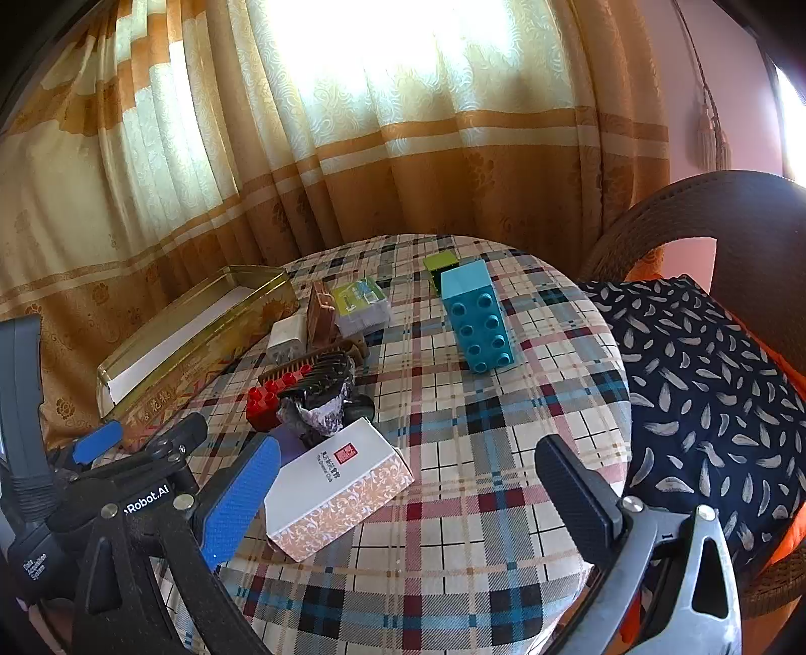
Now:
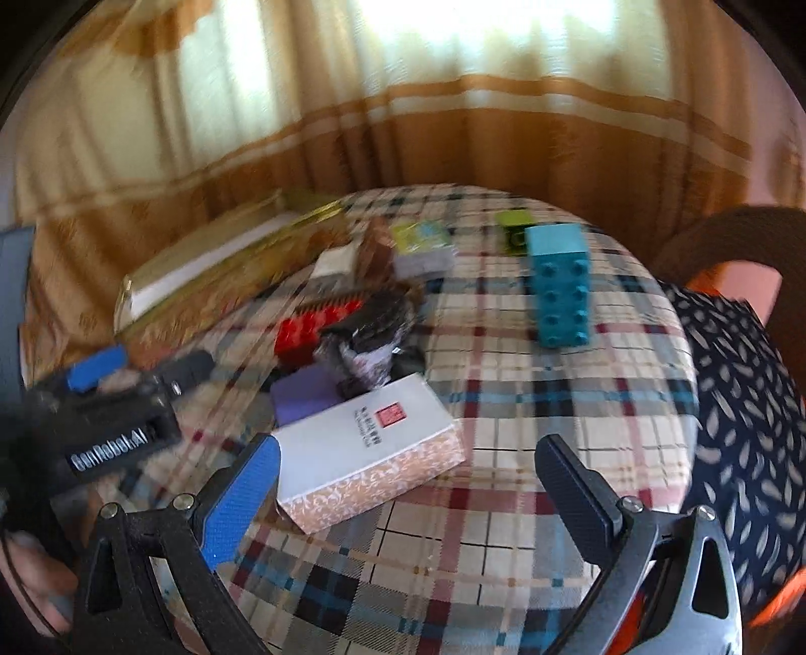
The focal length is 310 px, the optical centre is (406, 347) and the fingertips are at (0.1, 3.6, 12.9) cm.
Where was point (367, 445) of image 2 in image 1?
[330, 480]
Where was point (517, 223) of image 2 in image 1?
[442, 266]
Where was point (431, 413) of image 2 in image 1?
[377, 446]
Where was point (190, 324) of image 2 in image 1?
[168, 402]
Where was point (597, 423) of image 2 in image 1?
[526, 428]
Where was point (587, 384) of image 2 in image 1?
[515, 396]
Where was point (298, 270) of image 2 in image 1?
[255, 343]
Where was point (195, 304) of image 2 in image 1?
[170, 384]
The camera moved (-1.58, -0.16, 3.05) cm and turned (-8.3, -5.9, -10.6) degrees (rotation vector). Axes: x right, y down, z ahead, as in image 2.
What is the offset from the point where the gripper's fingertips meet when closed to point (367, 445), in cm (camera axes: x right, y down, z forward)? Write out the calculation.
Match in image 1: (330, 480)
Lens distortion: too large to triangulate
Depth by eye ≈ 11.5 cm
Right of the camera ≈ -1.5 cm
Down from the camera ≈ 3.8 cm
From the fingertips = (right, down, depth) − fingertips = (-1.5, 3.8, 11.5) − (0.1, 3.6, 12.9) = (-1.6, 0.2, -1.4) cm
Between the fingers? yes
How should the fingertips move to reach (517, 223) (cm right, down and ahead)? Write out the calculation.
Match in image 1: (442, 266)
Lens distortion: too large to triangulate
Depth by eye ≈ 24.3 cm
Right of the camera ≈ 9.7 cm
Down from the camera ≈ -10.8 cm
From the fingertips = (right, down, depth) − fingertips = (9.7, -10.8, 24.3) − (0.1, 3.6, 12.9) = (9.6, -14.4, 11.4) cm
Between the fingers? no
